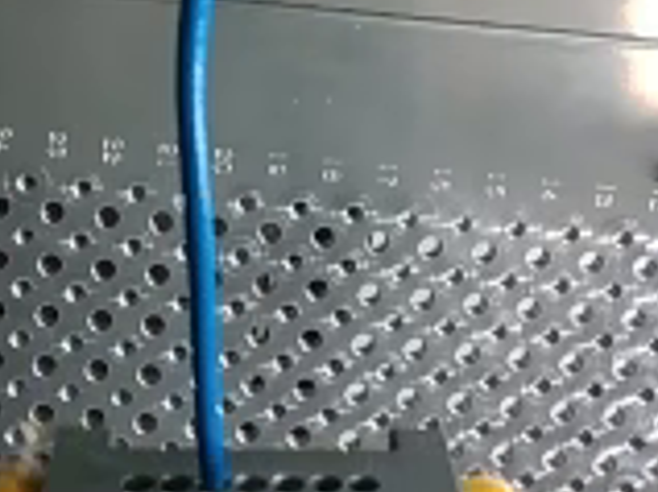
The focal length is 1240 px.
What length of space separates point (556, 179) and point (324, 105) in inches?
3.49

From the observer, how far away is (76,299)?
45.9cm

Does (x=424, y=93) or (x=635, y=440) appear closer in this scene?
(x=424, y=93)

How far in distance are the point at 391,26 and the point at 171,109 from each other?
0.269ft

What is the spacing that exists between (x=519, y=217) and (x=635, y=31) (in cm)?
7.5

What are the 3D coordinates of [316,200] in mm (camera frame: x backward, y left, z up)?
(-456, 5, 17)

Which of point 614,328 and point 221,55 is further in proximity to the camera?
point 614,328

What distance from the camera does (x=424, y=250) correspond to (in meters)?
0.467

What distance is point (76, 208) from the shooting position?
45.0 centimetres

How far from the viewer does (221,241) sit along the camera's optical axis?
0.457 m

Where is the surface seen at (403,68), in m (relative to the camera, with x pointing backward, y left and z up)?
(-0.447, -0.026, 0.062)

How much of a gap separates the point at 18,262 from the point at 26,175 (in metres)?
0.033

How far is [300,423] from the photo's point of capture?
0.478m

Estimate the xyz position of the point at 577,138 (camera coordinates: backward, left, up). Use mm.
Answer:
(-458, -88, 38)

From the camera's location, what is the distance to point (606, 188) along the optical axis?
1.521 ft

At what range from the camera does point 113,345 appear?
18.25 inches

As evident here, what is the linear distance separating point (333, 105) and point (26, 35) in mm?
110

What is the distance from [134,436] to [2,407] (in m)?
0.052

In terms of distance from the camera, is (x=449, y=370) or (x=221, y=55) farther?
(x=449, y=370)

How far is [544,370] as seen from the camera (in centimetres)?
47.9

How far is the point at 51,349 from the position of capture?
1.515 ft
